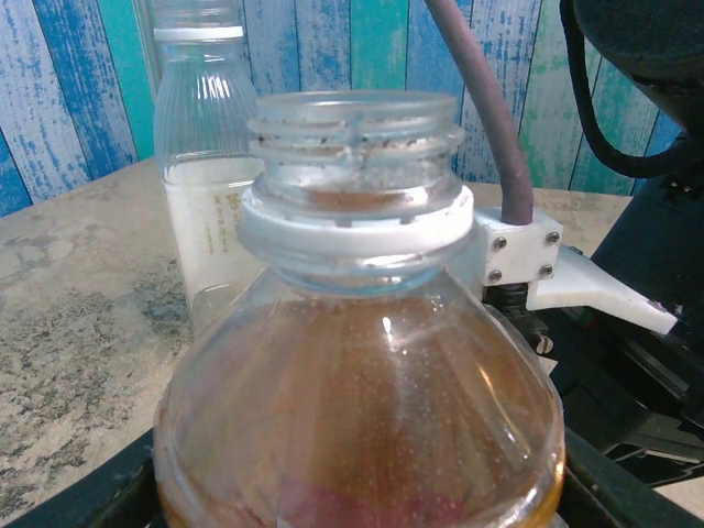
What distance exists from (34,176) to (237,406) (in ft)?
2.017

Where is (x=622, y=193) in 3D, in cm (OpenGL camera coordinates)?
(37.6, 10.0, -59.6)

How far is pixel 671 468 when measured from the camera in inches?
6.13

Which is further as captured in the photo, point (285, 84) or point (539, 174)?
point (285, 84)

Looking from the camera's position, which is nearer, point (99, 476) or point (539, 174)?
point (99, 476)

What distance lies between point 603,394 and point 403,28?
22.29 inches

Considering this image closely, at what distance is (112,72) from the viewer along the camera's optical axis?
620 millimetres

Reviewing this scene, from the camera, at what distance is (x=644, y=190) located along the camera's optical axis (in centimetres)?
15.4

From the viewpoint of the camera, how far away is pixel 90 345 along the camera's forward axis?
0.289 m

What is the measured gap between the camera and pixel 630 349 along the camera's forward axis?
0.136 meters

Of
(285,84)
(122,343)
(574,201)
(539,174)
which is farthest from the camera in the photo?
(285,84)

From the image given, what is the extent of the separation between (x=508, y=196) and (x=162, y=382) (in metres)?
0.237

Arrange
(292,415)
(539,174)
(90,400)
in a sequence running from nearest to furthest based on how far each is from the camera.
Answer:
1. (292,415)
2. (90,400)
3. (539,174)

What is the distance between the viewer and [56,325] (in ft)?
1.016

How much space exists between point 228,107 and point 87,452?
189mm

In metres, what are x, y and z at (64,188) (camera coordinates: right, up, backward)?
(-0.387, 0.101, -0.568)

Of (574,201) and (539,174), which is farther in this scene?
(539,174)

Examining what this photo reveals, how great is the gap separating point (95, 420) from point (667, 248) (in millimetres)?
279

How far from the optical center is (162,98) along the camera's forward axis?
20.6cm

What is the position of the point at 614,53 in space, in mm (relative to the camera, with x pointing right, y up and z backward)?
(56, 45, -91)

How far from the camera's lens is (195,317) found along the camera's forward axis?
0.258m

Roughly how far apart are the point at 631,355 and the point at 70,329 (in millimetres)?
337

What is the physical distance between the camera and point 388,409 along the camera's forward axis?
6.1 centimetres
